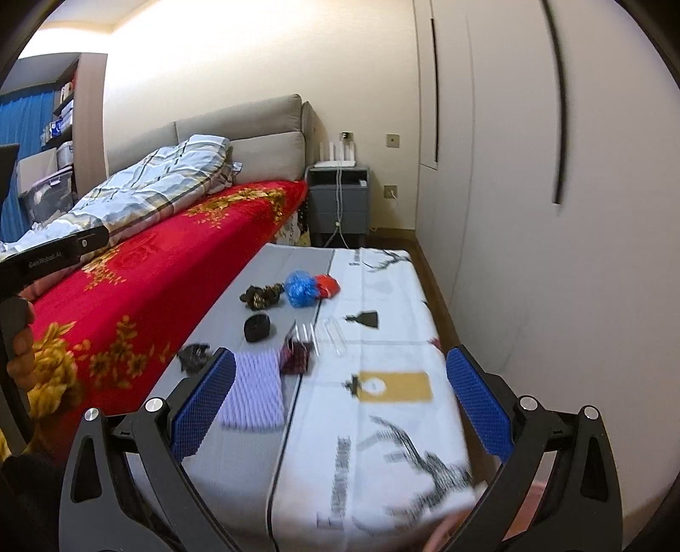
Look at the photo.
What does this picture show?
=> A bedroom seen from above a gripper, with a bed on the left, tall pale cabinets on the right, and a low cloth-covered surface in the middle holding several small items.
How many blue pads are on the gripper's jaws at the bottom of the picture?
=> Two blue pads
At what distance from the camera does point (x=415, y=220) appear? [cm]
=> ~170.1cm
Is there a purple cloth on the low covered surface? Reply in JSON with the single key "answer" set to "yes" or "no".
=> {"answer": "yes"}
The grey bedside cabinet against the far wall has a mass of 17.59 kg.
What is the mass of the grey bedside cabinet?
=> 17.59 kg
